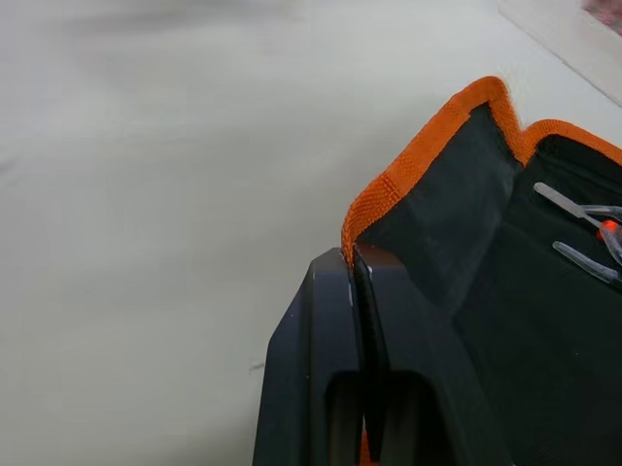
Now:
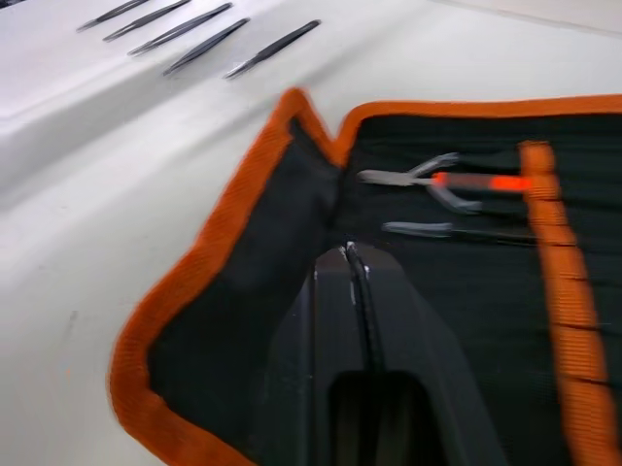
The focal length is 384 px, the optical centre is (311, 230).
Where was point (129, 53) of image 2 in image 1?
out of view
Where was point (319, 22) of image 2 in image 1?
out of view
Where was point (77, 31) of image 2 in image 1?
out of view
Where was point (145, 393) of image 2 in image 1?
moved
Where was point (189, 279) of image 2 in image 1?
moved
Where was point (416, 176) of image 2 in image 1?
moved
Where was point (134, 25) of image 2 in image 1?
out of view
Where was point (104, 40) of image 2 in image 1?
out of view
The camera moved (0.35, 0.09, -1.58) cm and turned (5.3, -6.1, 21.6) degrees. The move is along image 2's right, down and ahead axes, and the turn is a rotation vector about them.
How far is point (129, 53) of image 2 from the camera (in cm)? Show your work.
Match in image 1: out of view, so can't triangulate
Depth ≈ 31.2 cm
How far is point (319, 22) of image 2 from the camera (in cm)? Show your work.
Match in image 1: out of view, so can't triangulate
Depth ≈ 29.7 cm
